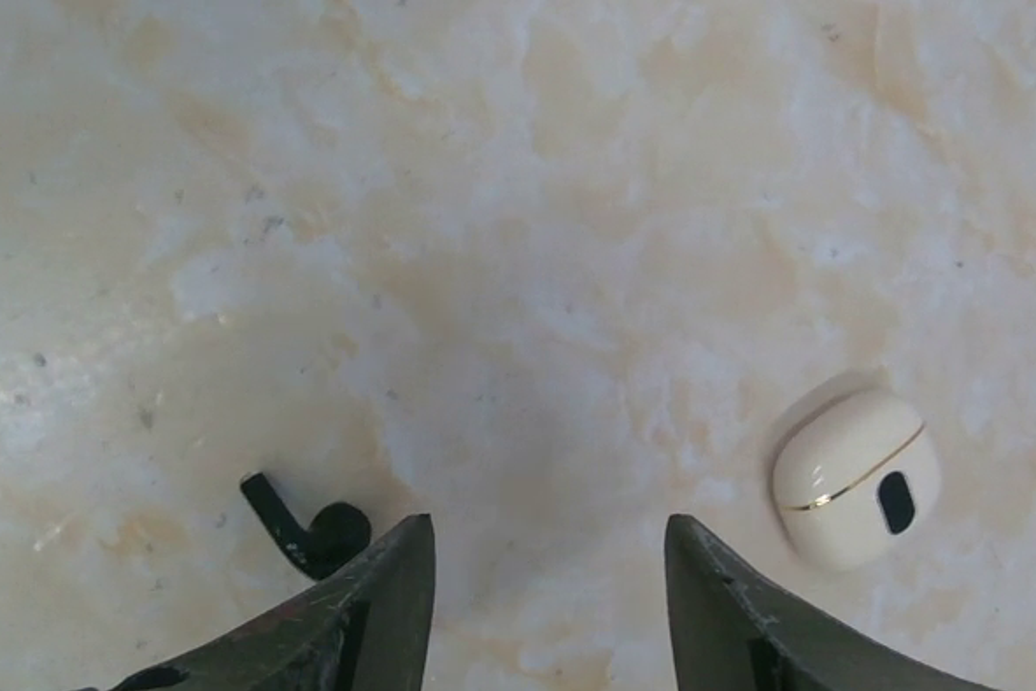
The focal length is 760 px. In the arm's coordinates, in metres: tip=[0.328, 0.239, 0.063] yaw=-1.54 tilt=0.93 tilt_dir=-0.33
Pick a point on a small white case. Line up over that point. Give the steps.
Small white case: pixel (856, 474)
Going straight down, the gripper lands at: (474, 504)
Error right in the picture ≈ 0.102 m
Error up in the picture ≈ 0.006 m
Picture right, in the arm's axes = (cos(yaw), sin(yaw)) = (cos(-1.54), sin(-1.54)) = (0.031, -1.000)
Picture up, in the arm's axes = (-sin(yaw), cos(yaw)) = (1.000, 0.031)
Move = error right * picture right + error up * picture up = 0.102 * (0.031, -1.000) + 0.006 * (1.000, 0.031) = (0.009, -0.102) m
Target = tip + move = (0.328, 0.239) + (0.009, -0.102) = (0.337, 0.137) m
Distance to move = sqrt(0.009^2 + (-0.102)^2) = 0.102 m
Lined up before the move (within 0.02 m)? 0.102 >= 0.02, so no
